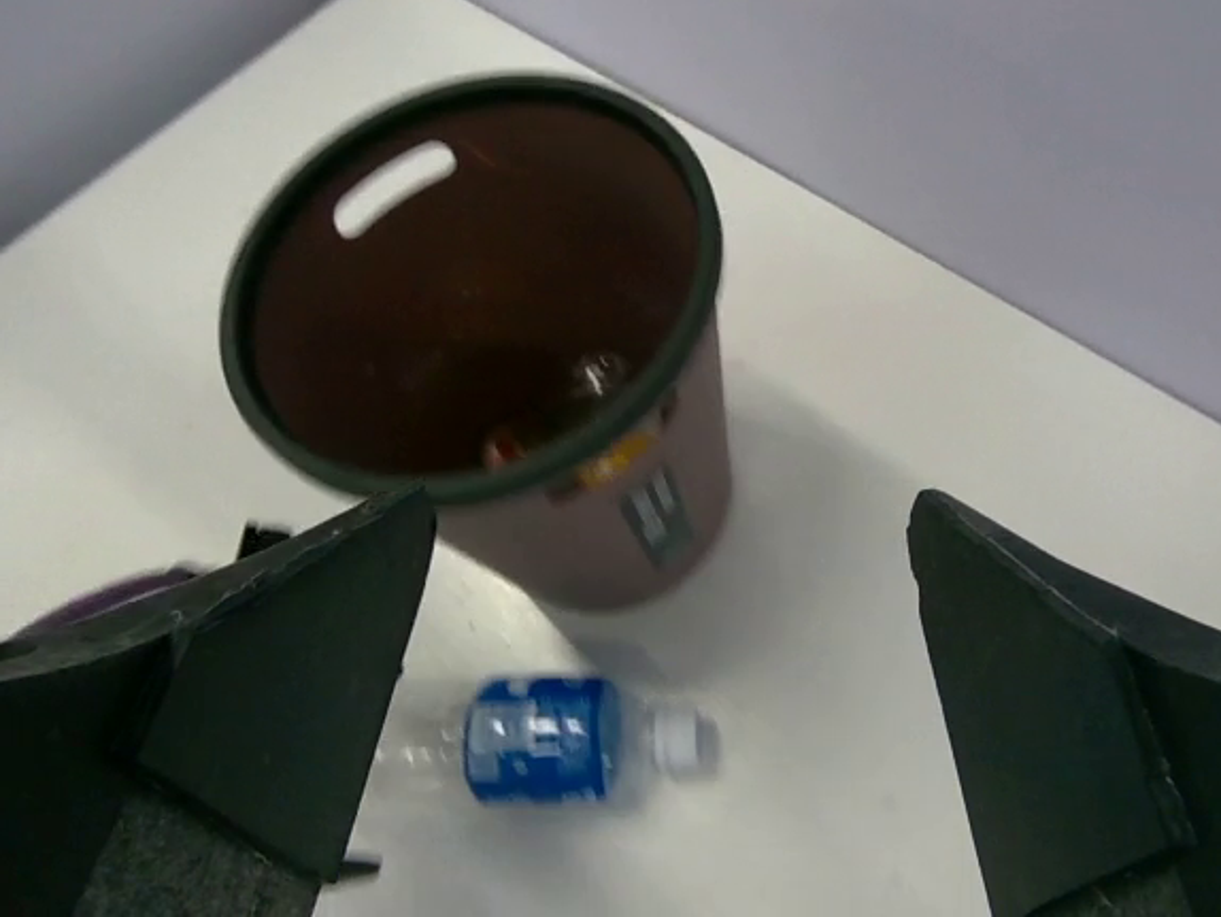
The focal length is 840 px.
grip width for the blue label near (541, 737): 7.6 centimetres
the blue label near (541, 737) distance to camera: 40.8 centimetres
